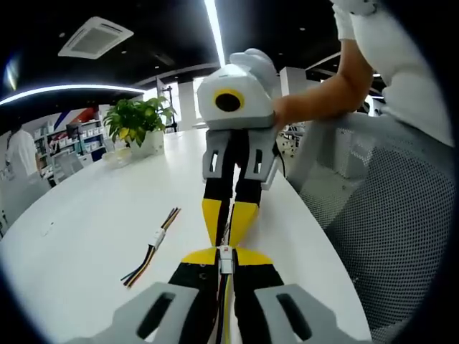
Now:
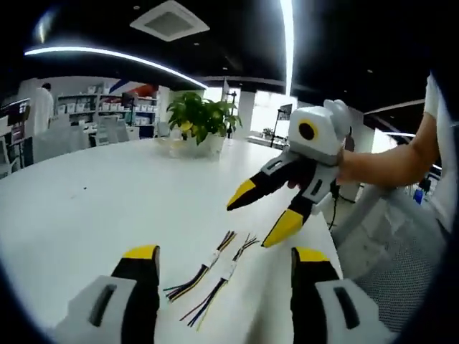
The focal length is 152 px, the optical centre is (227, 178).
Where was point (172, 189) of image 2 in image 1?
[122, 193]
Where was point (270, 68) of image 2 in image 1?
[200, 53]
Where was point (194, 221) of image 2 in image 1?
[141, 212]
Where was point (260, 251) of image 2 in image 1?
hidden
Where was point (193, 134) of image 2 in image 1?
[132, 138]
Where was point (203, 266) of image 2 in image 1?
[149, 246]
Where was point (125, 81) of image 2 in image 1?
[66, 112]
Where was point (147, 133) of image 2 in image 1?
[101, 156]
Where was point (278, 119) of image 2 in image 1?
hidden
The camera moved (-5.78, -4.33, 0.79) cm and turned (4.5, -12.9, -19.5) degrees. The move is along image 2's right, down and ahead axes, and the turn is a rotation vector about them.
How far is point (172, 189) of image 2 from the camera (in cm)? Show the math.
Same point in image 1: (122, 193)
Lens distortion: too large to triangulate
Estimated depth ~ 37.3 cm
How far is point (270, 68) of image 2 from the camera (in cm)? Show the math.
Same point in image 1: (200, 53)
Lens distortion: too large to triangulate
Estimated depth ~ 328.6 cm
